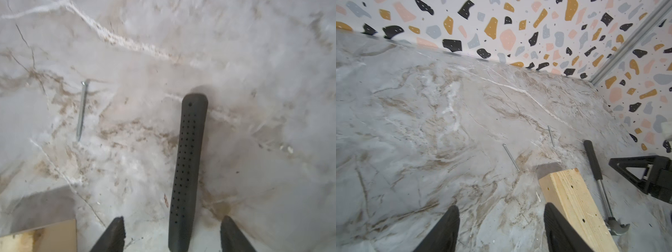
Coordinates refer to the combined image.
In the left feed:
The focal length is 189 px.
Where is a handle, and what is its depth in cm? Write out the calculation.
Pixel: (187, 168)
Opposite edges: (175, 172), (198, 174)
Apparent size = √((198 - 175)² + (174 - 172)²) = 23 px
Real size ≈ 1.7 cm
Distance = focal length · real size / apparent size = 189 · 1.7 / 23 = 14.0 cm
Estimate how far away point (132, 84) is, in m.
0.189
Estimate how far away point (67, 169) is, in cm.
18.5
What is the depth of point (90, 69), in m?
0.211
